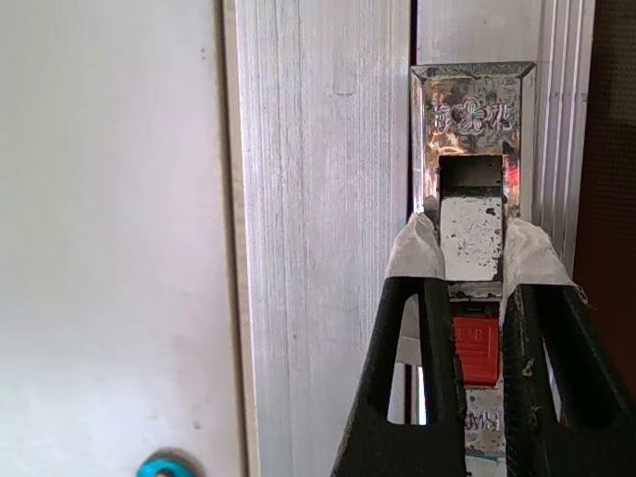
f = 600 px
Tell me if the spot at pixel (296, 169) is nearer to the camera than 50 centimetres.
Yes
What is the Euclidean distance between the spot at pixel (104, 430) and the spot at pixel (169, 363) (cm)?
8 centimetres
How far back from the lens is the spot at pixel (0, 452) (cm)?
46 centimetres
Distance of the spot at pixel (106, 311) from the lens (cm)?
41 centimetres
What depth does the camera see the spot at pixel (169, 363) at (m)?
0.40 metres
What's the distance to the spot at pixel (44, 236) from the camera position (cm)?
41 centimetres
